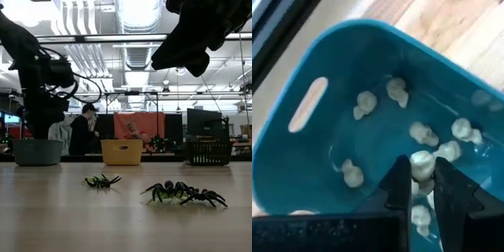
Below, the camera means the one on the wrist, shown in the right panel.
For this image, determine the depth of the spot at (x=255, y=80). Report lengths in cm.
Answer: ~17.4 centimeters
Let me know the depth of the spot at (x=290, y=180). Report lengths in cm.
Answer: ~12.5 centimeters
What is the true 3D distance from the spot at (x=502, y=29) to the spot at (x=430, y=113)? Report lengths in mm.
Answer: ~67 millimeters
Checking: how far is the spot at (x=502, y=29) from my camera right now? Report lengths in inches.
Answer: ~5.1 inches
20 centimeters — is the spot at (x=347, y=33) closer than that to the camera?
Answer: Yes
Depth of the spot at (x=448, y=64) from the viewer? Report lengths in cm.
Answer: ~8.2 centimeters
